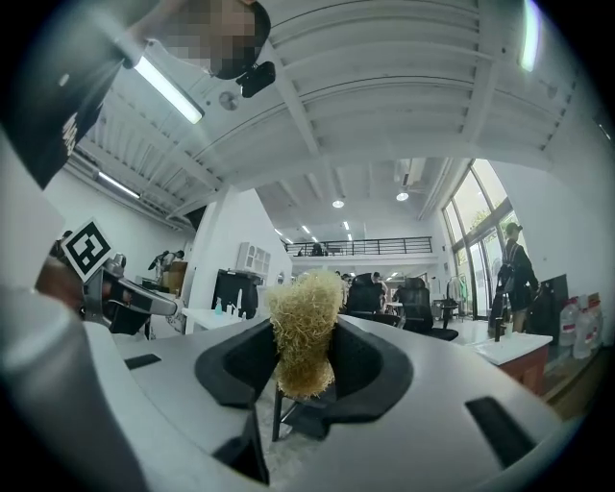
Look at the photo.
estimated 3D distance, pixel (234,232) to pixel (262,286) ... 7 ft
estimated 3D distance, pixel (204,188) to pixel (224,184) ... 2 ft
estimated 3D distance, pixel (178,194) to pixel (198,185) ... 3 ft
